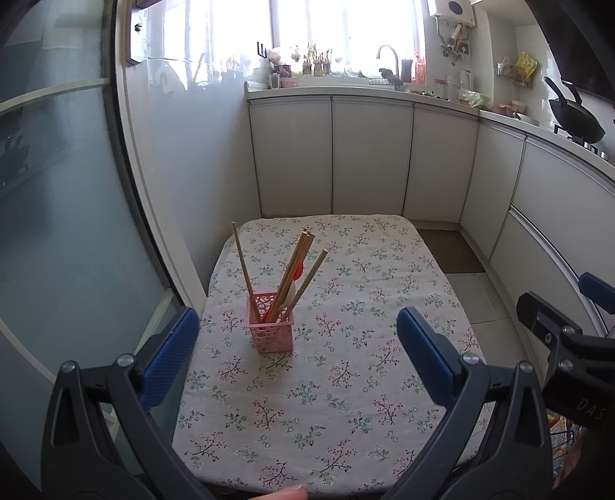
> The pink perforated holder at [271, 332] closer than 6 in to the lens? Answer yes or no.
no
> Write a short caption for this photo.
Gripper over a kitchen table
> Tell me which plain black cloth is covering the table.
The cloth on the table isn't plain black; it's a light one with a floral print.
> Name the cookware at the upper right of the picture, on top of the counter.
a dark wok
